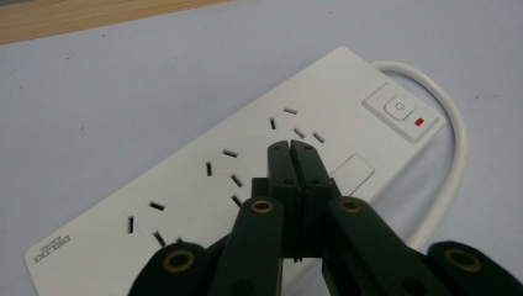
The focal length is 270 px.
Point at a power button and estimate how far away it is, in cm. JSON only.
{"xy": [400, 107], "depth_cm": 15.8}
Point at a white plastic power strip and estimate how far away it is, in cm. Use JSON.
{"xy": [341, 107], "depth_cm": 16.0}
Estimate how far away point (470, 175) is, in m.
0.168
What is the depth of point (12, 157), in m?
0.166
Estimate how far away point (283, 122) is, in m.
0.154
